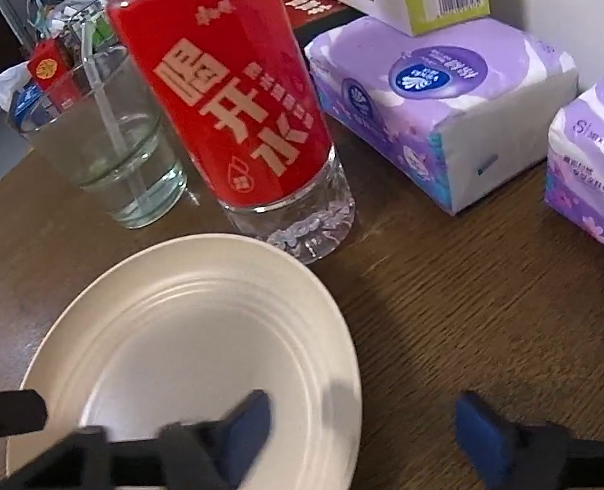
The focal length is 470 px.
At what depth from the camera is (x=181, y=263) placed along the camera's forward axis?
0.236m

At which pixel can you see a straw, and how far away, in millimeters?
(102, 101), 234 millimeters

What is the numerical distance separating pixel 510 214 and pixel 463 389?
9.1 cm

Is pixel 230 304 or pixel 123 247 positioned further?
pixel 123 247

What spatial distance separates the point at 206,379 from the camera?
202 mm

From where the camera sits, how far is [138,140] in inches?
10.49

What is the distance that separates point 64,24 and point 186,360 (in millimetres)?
1824

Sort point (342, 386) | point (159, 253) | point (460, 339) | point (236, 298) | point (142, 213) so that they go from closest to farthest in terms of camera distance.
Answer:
1. point (342, 386)
2. point (460, 339)
3. point (236, 298)
4. point (159, 253)
5. point (142, 213)

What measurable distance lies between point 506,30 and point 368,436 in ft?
0.665

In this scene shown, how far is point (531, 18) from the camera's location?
0.233 meters

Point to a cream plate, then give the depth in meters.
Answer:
[187,339], 0.219 meters

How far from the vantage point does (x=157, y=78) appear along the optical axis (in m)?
0.154

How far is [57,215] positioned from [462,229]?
32.3 cm

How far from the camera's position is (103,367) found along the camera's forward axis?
22.9 cm

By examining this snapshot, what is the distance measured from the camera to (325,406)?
6.46 inches

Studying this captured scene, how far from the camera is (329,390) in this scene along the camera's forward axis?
16.5cm

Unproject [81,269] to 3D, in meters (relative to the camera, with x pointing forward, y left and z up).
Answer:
(0.303, 0.154, -0.014)

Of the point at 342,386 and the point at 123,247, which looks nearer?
the point at 342,386

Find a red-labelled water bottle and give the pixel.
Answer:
(225,99)

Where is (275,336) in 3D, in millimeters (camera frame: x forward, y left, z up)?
(197, 12, -38)
